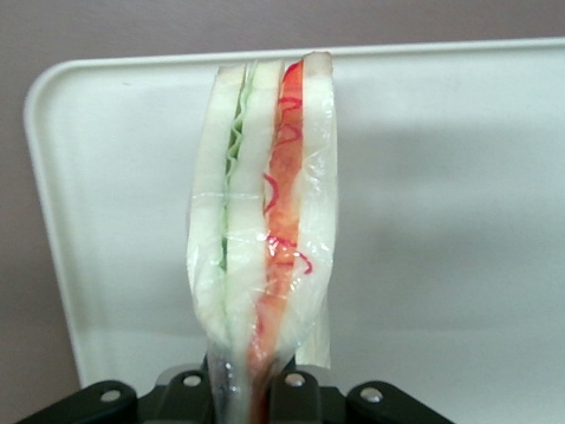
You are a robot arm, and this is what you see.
What depth would a depth sensor at the camera report for the tray at pixel (478,239)?
26.9 centimeters from the camera.
From the camera, how far is the point at (408,327)?
It's 28.9 centimeters away.
How much distance separates the camera from the sandwich at pixel (265,228)?
Approximately 14.5 centimeters.
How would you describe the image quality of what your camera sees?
Slightly soft and dim
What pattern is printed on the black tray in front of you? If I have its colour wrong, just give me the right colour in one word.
White
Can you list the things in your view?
I can see a wrapped sandwich, a pale tray, a brownish surface and my black gripper fingers.
What depth does the camera see the point at (473,245) at?
It's roughly 27.0 centimeters from the lens.
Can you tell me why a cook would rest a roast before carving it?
So it keeps its juices
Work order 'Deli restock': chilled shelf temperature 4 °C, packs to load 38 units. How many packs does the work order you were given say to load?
The work order says to load 38 units.
